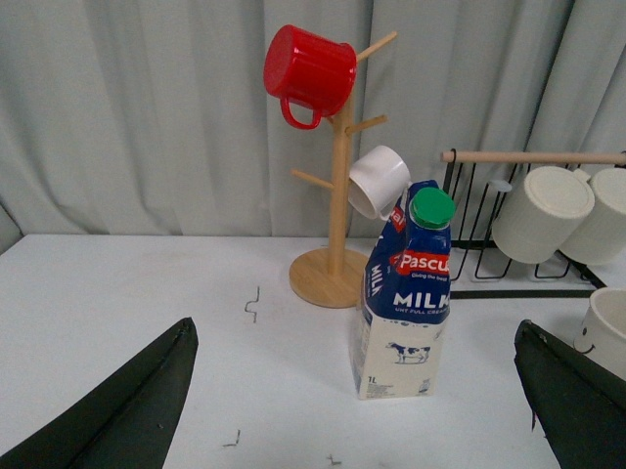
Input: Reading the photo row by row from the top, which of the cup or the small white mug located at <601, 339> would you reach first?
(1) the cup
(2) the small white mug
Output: (1) the cup
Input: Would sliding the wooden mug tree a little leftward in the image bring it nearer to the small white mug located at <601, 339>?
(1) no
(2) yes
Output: (1) no
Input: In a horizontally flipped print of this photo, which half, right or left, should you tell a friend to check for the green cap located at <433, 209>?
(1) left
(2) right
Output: (1) left
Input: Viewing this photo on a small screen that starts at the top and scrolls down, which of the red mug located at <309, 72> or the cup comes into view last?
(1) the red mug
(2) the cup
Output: (2) the cup
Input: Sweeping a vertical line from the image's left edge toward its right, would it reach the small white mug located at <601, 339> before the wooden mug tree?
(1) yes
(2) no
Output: (2) no
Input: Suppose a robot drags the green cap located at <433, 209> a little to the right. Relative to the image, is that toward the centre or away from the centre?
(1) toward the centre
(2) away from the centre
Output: (2) away from the centre
